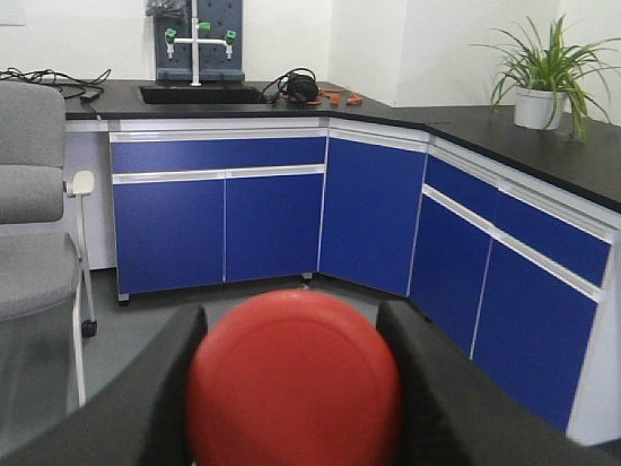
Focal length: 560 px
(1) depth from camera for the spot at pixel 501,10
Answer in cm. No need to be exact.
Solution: 215 centimeters.
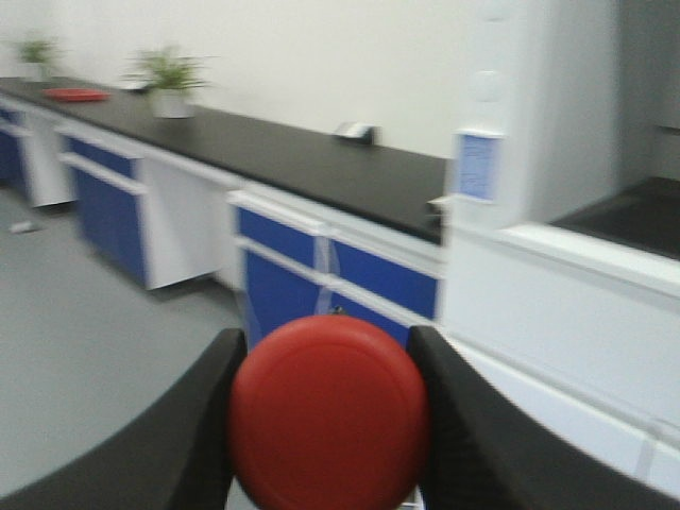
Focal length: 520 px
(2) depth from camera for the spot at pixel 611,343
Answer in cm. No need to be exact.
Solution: 79 centimeters.
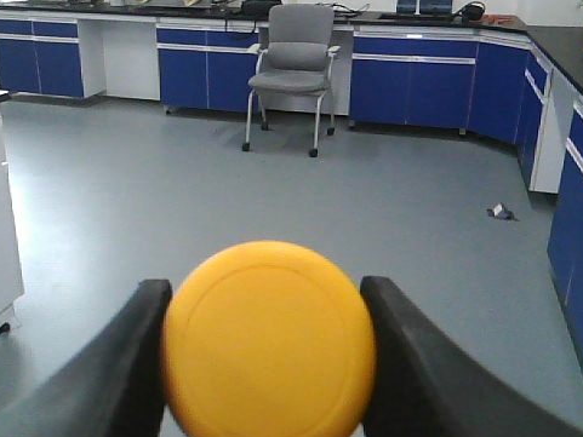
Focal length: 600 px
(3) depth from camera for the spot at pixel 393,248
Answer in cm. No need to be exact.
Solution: 245 centimeters.
